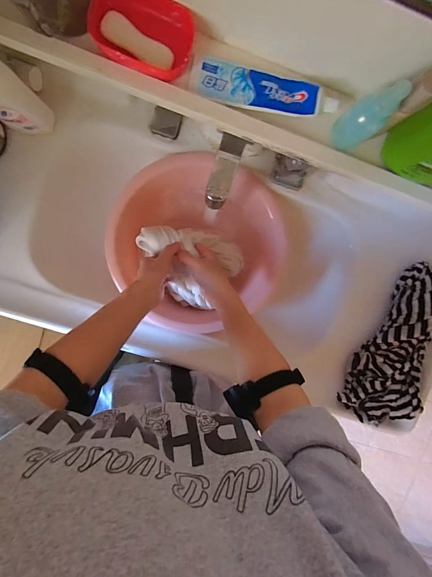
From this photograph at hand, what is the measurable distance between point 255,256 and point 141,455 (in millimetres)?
472

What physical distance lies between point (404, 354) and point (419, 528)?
5.453ft

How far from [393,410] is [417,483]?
145.1 cm

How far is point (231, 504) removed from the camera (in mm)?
217

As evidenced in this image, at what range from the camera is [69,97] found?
0.508 m

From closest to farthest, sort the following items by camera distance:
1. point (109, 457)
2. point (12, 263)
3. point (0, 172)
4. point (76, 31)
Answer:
point (109, 457)
point (76, 31)
point (0, 172)
point (12, 263)

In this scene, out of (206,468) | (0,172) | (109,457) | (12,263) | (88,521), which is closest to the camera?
(88,521)

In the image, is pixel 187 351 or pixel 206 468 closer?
pixel 206 468

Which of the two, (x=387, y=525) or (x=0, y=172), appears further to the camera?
(x=0, y=172)

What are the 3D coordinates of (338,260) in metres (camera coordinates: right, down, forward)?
(0.244, -0.056, 0.594)

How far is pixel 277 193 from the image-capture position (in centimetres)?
55.5

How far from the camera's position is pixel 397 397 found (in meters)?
0.553

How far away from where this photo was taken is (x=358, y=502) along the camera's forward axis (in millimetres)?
234

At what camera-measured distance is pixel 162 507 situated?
19.4cm

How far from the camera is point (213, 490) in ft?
0.746

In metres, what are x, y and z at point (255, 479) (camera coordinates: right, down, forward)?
(0.030, 0.145, 0.225)

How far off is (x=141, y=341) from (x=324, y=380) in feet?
1.233

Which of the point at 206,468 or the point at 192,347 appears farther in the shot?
the point at 192,347

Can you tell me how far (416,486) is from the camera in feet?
5.055

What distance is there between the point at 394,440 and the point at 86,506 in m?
1.764

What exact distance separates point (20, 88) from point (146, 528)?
0.545 m

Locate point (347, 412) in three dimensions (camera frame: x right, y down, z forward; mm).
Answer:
(255, 240, 576)

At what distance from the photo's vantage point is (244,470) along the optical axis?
0.762ft
